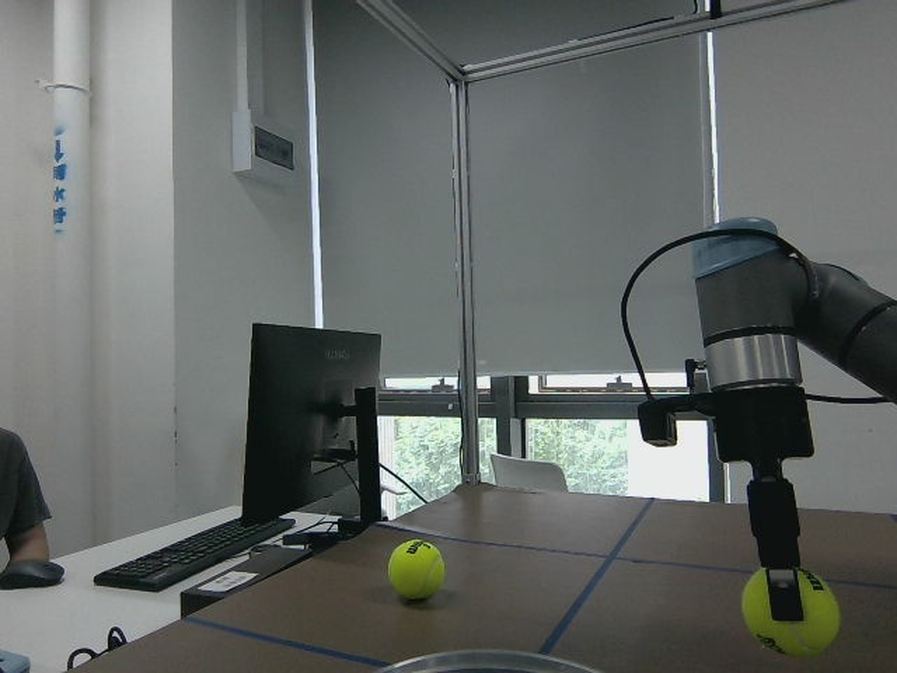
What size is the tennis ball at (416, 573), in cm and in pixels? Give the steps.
Real span ≈ 6.6 cm
Opposite edges: (416, 540), (416, 599)
Apparent span = 599 - 540 = 59 px
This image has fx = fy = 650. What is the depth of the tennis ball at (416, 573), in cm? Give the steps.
Distance = focal length × real span / apparent span = 650 × 6.6 / 59 = 72.7 cm
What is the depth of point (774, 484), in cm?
47.0
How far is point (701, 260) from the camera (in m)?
0.574
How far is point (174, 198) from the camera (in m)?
2.320
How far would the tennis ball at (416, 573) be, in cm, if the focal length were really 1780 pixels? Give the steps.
Distance = focal length × real span / apparent span = 1780 × 6.6 / 59 = 199.1 cm
